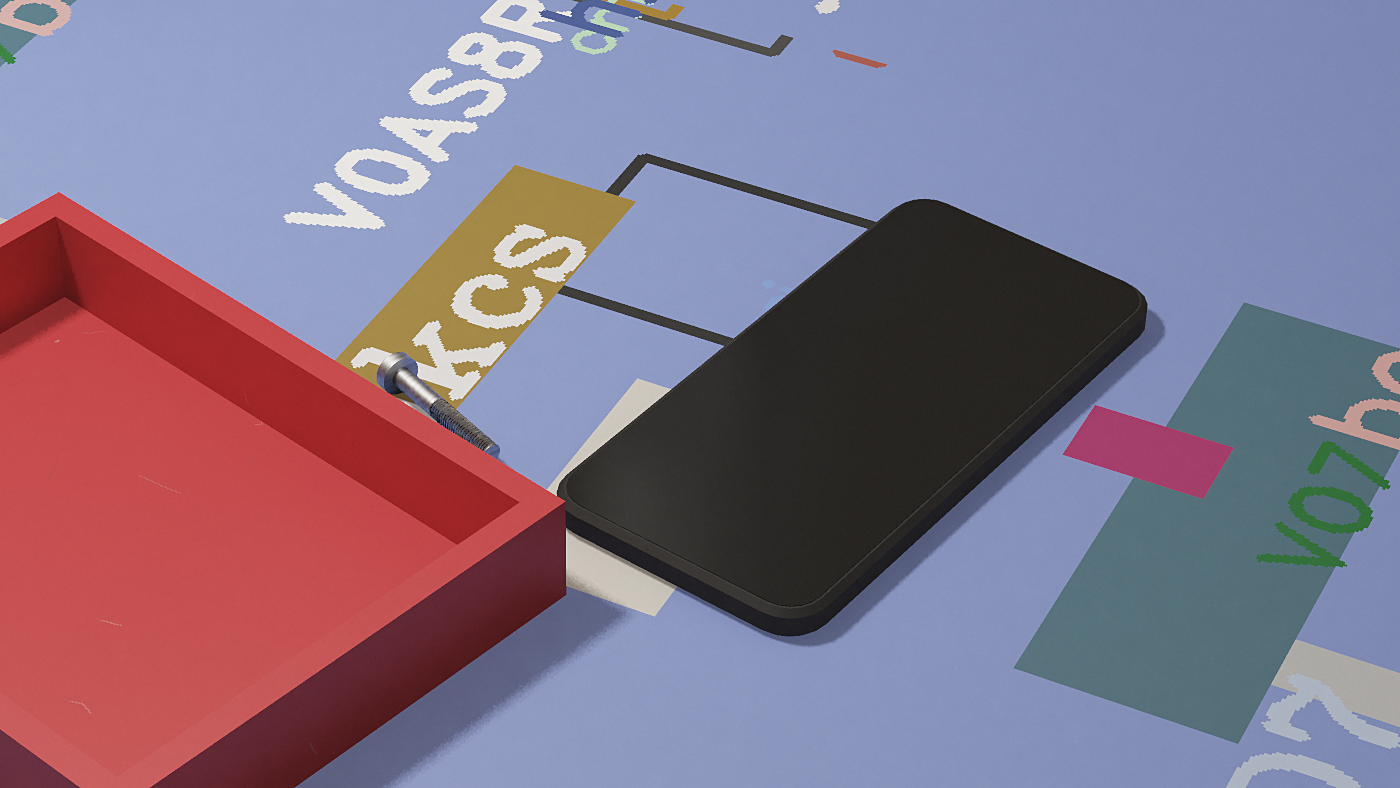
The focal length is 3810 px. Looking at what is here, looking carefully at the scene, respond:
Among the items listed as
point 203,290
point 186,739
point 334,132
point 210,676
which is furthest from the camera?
point 334,132

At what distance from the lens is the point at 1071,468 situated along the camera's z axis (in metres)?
0.849

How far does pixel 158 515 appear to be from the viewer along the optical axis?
0.827m

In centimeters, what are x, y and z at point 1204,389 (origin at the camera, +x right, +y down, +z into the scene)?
(11.5, -0.1, 87.1)

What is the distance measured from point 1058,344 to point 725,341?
0.252ft

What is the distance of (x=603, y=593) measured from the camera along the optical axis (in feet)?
2.670

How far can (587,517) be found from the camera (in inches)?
32.36

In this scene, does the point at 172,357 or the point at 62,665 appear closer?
the point at 62,665

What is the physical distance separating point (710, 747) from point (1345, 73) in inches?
11.69

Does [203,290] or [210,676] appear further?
[203,290]

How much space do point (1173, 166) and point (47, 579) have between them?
0.302 meters

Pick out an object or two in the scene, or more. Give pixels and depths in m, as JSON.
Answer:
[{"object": "phone", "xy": [852, 415], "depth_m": 0.849}]

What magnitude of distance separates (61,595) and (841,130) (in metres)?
0.248

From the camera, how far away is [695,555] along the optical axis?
811 millimetres

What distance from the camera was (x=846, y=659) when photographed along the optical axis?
31.45 inches

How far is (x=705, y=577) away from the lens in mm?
807

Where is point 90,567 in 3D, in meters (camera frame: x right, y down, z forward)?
(-0.130, 0.037, 0.813)

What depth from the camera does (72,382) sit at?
862mm
